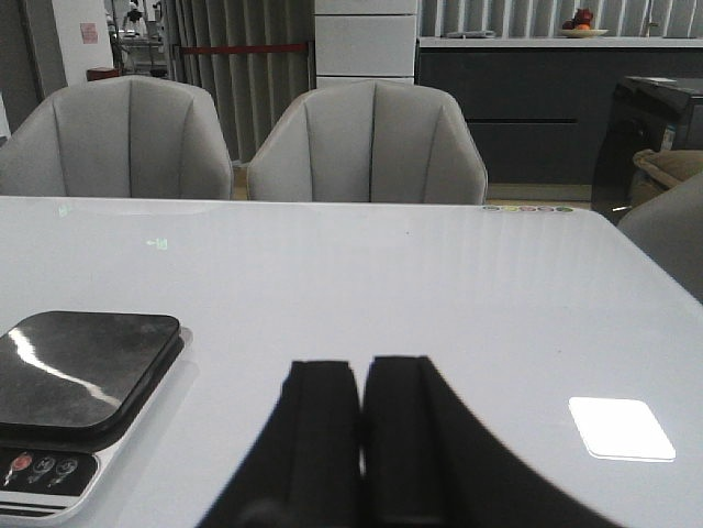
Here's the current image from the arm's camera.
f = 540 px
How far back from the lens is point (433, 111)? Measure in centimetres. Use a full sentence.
The z-distance from the camera to point (433, 111) is 111.1 cm.
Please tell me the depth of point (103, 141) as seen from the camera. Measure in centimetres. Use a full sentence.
Relative to the camera, point (103, 141) sits at a depth of 118.6 cm.
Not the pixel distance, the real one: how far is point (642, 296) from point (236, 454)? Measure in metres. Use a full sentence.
The straight-line distance between point (642, 296) and point (236, 454) is 0.452 m.
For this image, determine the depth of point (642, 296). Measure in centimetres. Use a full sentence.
Measured from the camera, point (642, 296) is 58.0 cm away.
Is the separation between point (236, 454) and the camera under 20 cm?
No.
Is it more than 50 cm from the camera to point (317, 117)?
Yes.
